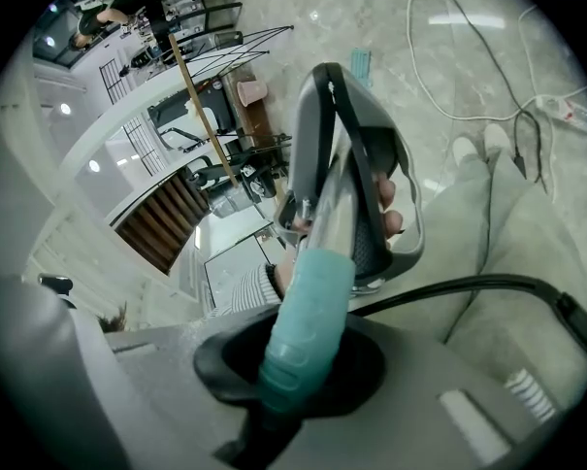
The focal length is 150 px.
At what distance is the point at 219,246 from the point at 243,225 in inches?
35.46

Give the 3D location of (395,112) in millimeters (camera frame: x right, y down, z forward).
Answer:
(537, -648, 536)

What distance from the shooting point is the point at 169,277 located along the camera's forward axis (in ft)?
7.471

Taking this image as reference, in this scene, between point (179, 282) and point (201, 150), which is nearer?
point (201, 150)

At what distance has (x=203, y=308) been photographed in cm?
277.1

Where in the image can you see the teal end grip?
(308,305)

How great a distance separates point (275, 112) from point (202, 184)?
1.165 m

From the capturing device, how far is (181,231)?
9.308ft

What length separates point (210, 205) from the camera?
2.804 m

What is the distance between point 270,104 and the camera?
1325mm

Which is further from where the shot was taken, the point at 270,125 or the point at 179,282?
the point at 179,282

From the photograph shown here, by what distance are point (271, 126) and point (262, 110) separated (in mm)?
236

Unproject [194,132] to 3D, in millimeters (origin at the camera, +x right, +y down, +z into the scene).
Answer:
(-1426, -1461, 1608)

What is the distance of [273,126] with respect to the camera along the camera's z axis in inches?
62.07

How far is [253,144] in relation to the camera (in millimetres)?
1686

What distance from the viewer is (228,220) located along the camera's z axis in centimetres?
427.4

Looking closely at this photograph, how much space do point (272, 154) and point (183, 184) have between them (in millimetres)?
2767

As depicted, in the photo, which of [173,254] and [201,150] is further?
[173,254]
